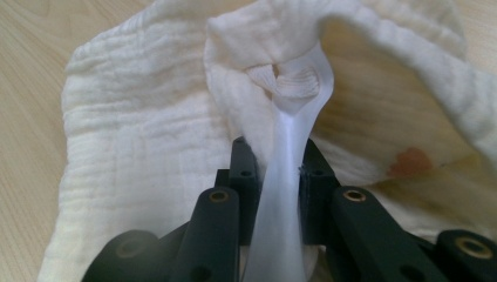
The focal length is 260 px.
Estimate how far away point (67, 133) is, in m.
0.134
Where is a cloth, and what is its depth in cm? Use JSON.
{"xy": [135, 135], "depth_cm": 11.8}
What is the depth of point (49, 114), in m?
0.150
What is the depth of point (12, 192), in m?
0.129
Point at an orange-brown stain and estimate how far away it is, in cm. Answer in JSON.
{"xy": [410, 161], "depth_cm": 9.2}
